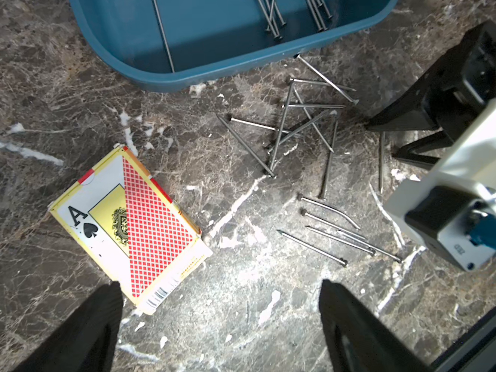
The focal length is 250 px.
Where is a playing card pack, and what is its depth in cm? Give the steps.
Pixel: (129, 225)
Opposite edges: (84, 175), (180, 281)
Span in the image = √((180 - 84)² + (281 - 175)²) = 143 px
Actual span ≈ 10.3 cm
Distance = focal length · actual span / span in the image = 250 · 10.3 / 143 = 18.0 cm
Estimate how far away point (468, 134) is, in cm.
15.2
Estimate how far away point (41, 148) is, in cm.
19.6
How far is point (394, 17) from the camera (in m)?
0.275
